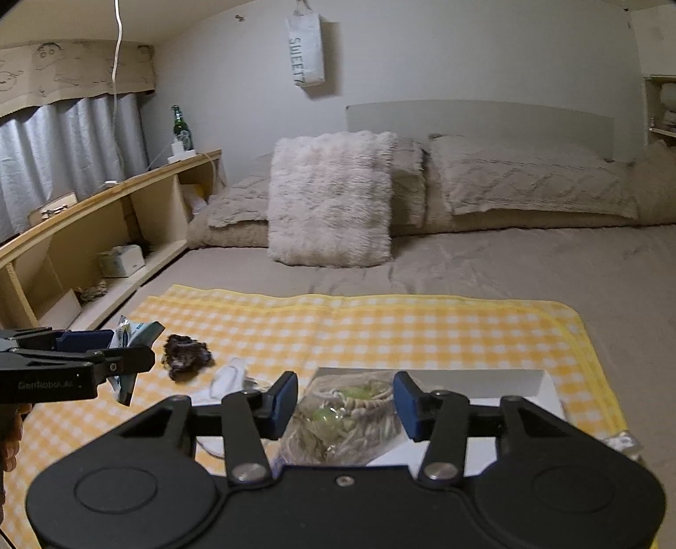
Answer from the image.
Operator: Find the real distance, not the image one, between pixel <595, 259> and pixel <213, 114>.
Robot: Approx. 57.8 inches.
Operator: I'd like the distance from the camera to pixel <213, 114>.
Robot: Approx. 47.9 inches.
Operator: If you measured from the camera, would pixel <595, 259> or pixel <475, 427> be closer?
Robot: Pixel <475, 427>.
